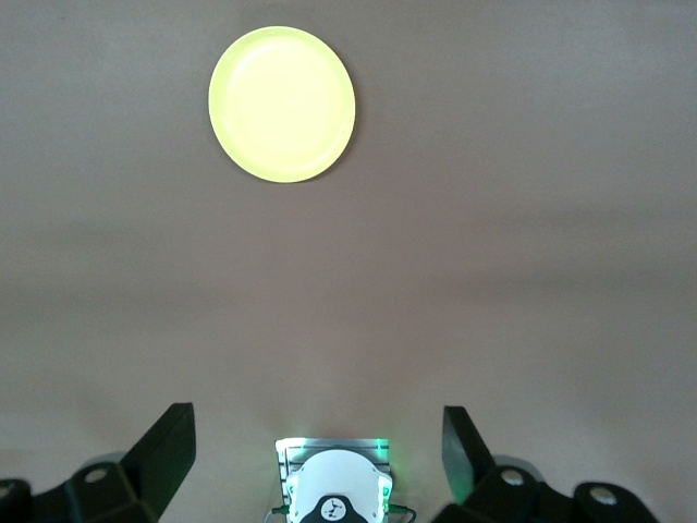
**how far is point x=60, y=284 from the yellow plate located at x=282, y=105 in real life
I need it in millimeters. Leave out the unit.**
440

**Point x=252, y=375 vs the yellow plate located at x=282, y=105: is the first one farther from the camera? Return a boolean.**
True

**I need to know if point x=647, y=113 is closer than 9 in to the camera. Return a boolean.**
False

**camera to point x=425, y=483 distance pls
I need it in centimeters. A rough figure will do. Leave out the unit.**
74

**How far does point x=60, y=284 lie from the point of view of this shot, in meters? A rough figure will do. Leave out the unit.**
0.64

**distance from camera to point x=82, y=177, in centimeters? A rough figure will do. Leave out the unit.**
58

